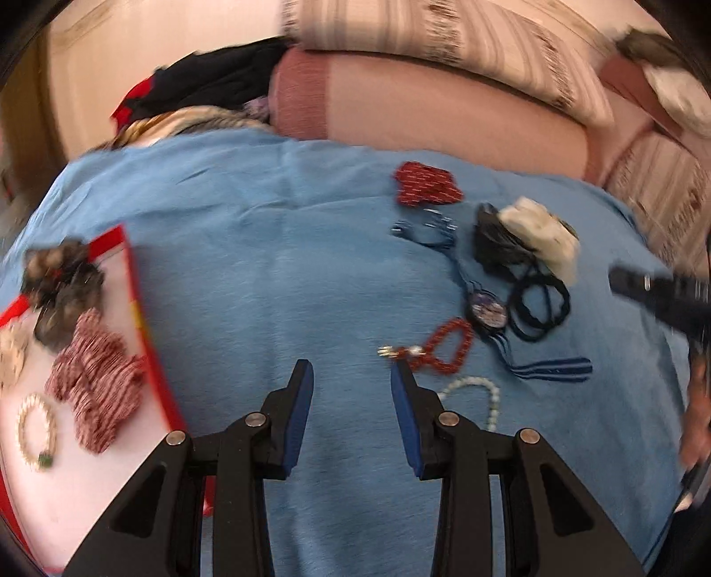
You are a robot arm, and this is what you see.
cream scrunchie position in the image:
<542, 233>
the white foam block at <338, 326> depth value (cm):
White foam block not found
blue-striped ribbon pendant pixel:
<487, 309>
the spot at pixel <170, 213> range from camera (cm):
24.1
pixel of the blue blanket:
<276, 275>
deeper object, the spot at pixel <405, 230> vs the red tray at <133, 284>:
spot at pixel <405, 230>
